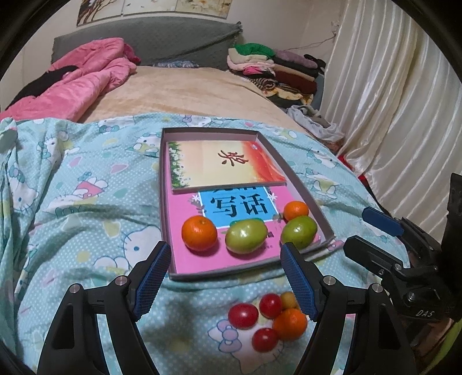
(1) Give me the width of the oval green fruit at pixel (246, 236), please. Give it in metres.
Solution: 0.050
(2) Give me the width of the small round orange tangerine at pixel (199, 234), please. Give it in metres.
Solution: 0.039
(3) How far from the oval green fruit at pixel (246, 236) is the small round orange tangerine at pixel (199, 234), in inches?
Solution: 2.0
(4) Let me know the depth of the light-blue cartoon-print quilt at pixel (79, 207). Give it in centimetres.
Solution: 18.0
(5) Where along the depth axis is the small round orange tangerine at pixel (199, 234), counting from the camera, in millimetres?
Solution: 185
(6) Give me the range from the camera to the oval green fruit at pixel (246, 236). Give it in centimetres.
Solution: 19.2
